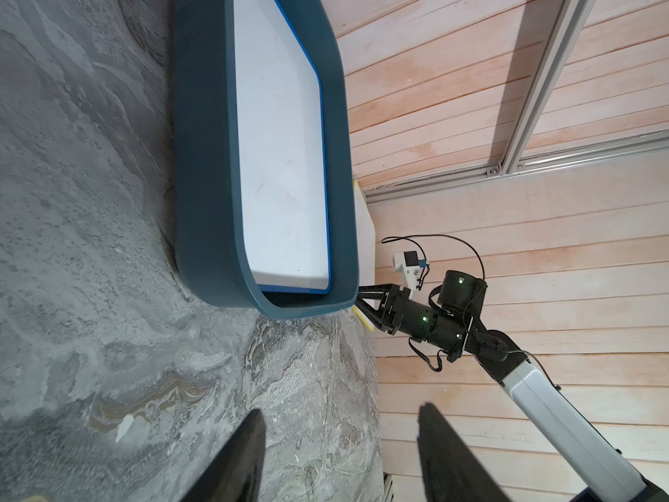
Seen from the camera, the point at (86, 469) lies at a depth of 142mm.
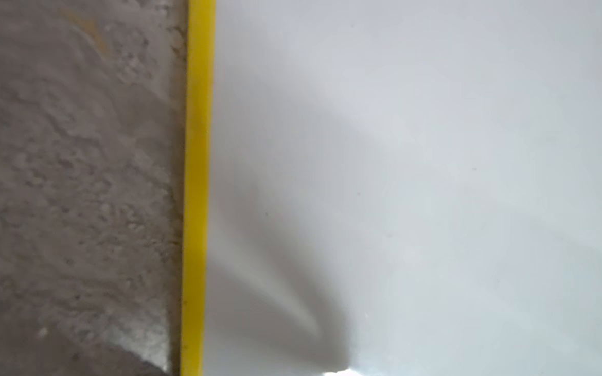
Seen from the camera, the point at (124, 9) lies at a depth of 68mm.
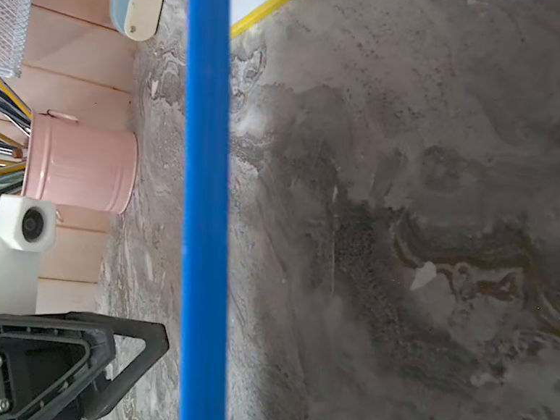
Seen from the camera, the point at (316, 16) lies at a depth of 273mm.
